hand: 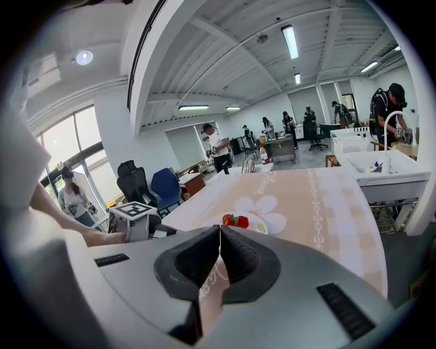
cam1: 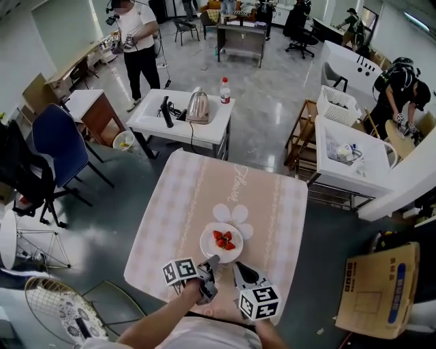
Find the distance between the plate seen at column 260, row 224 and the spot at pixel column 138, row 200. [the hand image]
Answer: About 1.67 m apart.
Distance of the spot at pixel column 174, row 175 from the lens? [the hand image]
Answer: It's roughly 1.46 m from the lens.
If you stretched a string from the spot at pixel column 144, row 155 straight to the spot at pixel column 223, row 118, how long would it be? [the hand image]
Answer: The distance is about 4.02 m.
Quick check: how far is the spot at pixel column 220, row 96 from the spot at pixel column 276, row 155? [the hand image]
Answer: Straight line: 2.98 m.
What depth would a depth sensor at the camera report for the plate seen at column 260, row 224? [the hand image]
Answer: 0.21 m from the camera.
